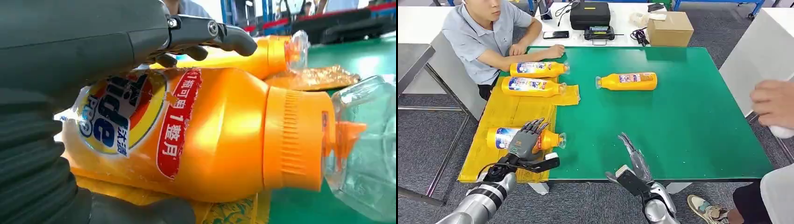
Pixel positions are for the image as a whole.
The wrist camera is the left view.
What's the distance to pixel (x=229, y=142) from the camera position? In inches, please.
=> Around 4.2 in.
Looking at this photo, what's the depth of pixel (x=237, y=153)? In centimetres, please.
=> Around 10.8 cm.
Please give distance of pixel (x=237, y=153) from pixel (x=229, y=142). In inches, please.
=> Around 0.3 in.
